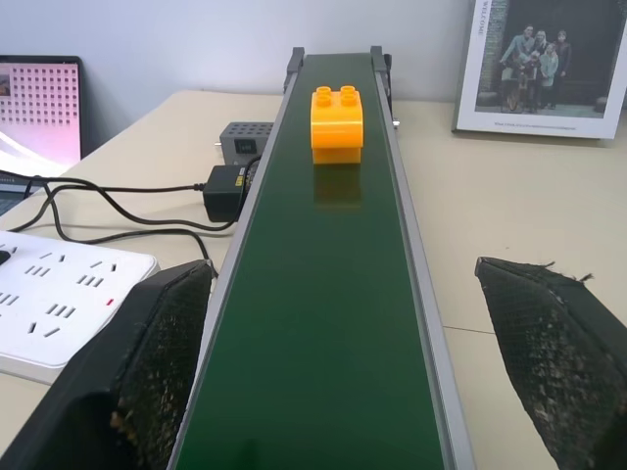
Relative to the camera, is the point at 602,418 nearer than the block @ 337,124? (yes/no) Yes.
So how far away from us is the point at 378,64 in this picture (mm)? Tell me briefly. The point at 378,64 sits 457 millimetres from the camera.
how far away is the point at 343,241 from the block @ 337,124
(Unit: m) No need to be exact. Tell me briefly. The distance from the block @ 337,124 to the point at 343,241 is 0.08 metres.
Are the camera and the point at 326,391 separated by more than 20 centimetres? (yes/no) No.
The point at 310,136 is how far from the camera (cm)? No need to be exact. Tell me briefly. The estimated depth of the point at 310,136 from the camera is 30 centimetres.
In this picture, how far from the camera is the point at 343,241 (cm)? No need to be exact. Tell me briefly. The distance from the camera to the point at 343,241 is 20 centimetres.
